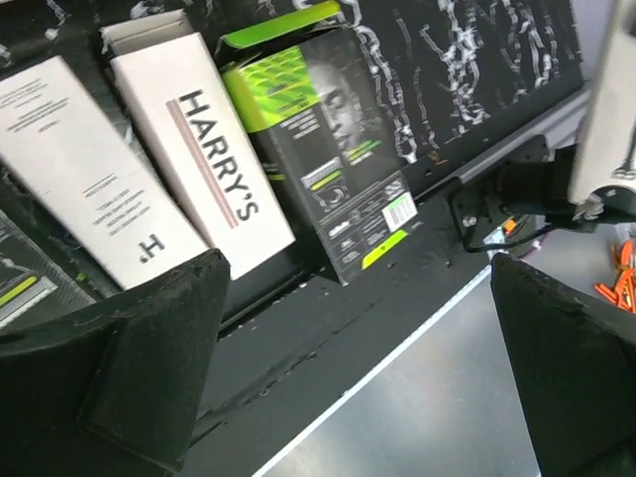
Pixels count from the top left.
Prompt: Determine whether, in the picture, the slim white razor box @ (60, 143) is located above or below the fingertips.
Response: Above

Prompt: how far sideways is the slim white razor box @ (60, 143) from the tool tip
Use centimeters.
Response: Left: 17.5 centimeters

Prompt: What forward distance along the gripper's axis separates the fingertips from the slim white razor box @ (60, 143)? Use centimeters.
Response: Approx. 10.8 centimeters

